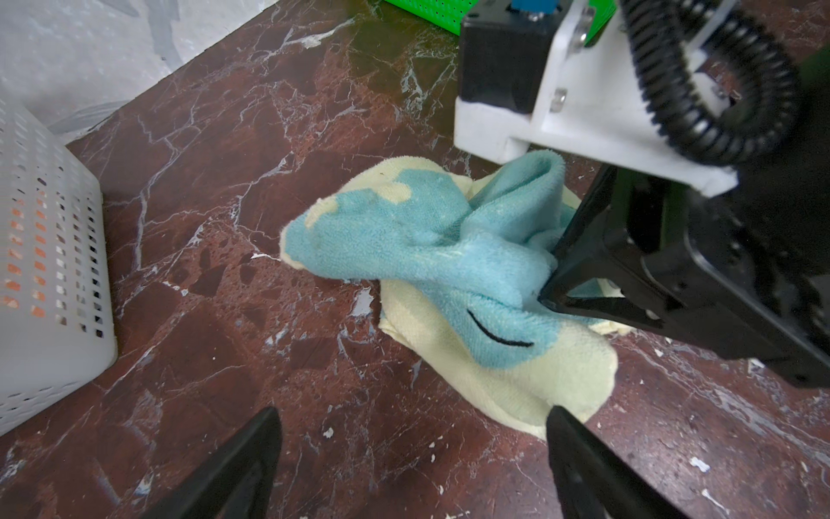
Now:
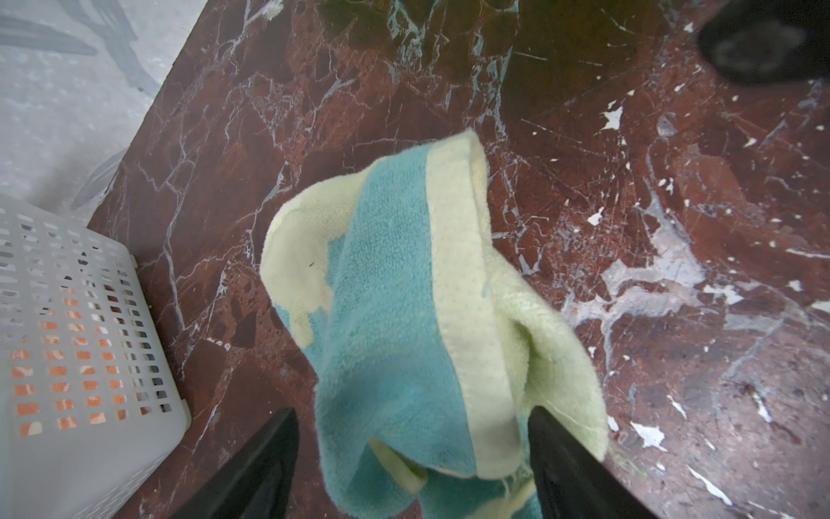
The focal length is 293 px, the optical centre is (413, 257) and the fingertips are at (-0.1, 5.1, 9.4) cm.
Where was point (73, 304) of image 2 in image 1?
[39, 204]
